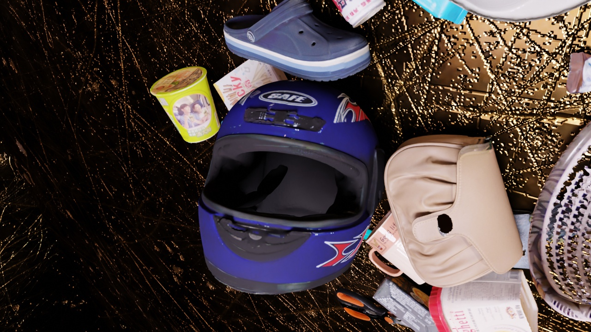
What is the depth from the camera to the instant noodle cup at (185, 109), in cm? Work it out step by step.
Opposite edges: (171, 72), (215, 134)
Real span across the line of sight ≈ 15.0 cm
Span in pixels = √((215 − 171)² + (134 − 72)²) = 76 px
Focal length ≈ 420 px
Depth = focal length × real span / span in pixels = 420 × 15.0 / 76 = 82.9 cm
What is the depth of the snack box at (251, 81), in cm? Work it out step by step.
Opposite edges: (223, 100), (281, 70)
Real span across the line of sight ≈ 11.6 cm
Span in pixels = √((281 − 223)² + (100 − 70)²) = 65 px
Depth = focal length × real span / span in pixels = 420 × 11.6 / 65 = 75.0 cm
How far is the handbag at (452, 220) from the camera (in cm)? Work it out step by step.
Opposite edges: (428, 135), (471, 281)
Real span across the line of sight ≈ 20.0 cm
Span in pixels = √((471 − 428)² + (281 − 135)²) = 152 px
Depth = focal length × real span / span in pixels = 420 × 20.0 / 152 = 55.3 cm
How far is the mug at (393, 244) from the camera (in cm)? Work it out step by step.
Opposite edges: (387, 212), (422, 284)
Real span across the line of sight ≈ 12.7 cm
Span in pixels = √((422 − 387)² + (284 − 212)²) = 80 px
Depth = focal length × real span / span in pixels = 420 × 12.7 / 80 = 66.7 cm
